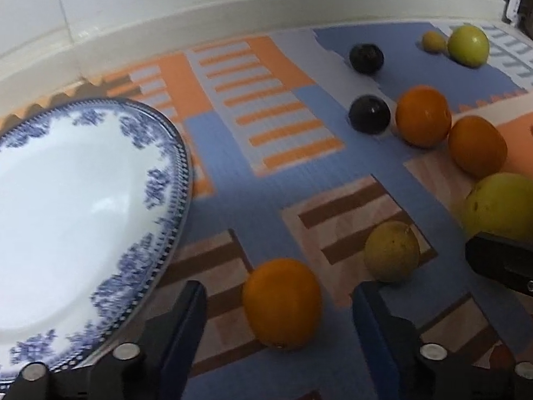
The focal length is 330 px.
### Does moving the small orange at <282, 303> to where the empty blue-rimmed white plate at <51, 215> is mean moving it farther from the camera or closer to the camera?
farther

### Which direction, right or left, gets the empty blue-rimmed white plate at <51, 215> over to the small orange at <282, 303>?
right

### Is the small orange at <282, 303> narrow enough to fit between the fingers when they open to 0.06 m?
yes

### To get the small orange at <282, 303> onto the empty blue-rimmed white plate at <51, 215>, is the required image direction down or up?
up

